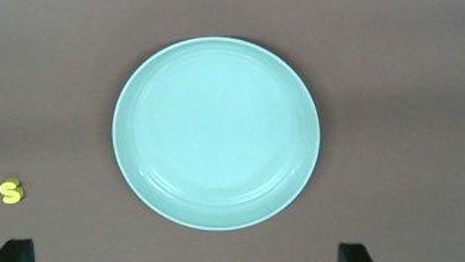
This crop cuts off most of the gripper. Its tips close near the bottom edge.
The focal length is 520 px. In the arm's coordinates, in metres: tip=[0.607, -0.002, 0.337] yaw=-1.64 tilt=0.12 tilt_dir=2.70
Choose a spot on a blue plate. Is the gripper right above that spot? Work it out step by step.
Blue plate: pixel (217, 121)
Where the gripper would land: (225, 50)
Offset right in the picture ≈ -0.010 m
Offset up in the picture ≈ -0.074 m
Picture right, in the arm's axes = (cos(yaw), sin(yaw)) = (cos(-1.64), sin(-1.64)) = (-0.069, -0.998)
Picture up, in the arm's axes = (-sin(yaw), cos(yaw)) = (0.998, -0.069)
Move = offset right × picture right + offset up × picture up = -0.010 × (-0.069, -0.998) + (-0.074) × (0.998, -0.069) = (-0.073, 0.015) m
Target = tip + move = (0.607, -0.002) + (-0.073, 0.015) = (0.534, 0.013) m
Distance to move = √((-0.073)² + 0.015²) = 0.075 m
Lined up (within 0.02 m)? 0.075 ≥ 0.02, so no
